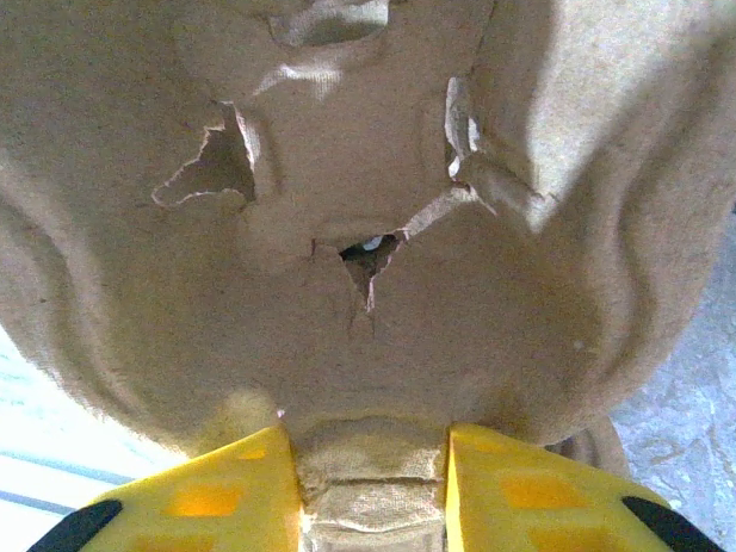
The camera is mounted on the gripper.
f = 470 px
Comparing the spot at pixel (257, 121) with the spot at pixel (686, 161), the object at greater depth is the spot at pixel (257, 121).
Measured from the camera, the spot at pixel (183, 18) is 3.0 inches away.
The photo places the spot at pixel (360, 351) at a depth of 3.6 inches.
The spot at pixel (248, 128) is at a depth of 3.6 inches.
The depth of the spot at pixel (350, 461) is 3.1 inches.
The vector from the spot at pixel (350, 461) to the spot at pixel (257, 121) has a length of 2.6 inches.
